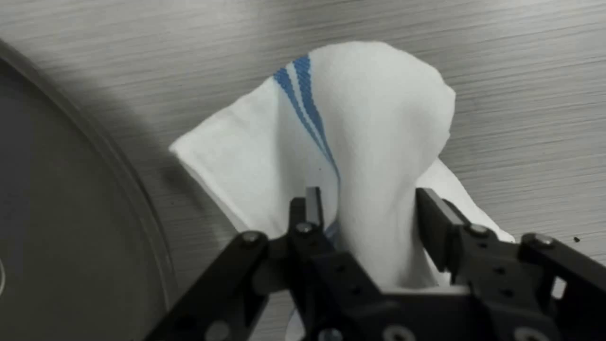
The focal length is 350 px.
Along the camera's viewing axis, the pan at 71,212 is 21.3 cm out.
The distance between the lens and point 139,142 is 20.8 cm.
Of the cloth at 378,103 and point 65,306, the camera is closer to the cloth at 378,103.
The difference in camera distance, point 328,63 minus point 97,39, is -4.9 cm.
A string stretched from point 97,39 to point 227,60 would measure 7.5 cm.
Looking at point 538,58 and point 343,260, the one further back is point 538,58.
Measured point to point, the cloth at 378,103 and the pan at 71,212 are 19.4 cm apart.
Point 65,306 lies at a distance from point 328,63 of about 22.7 cm.
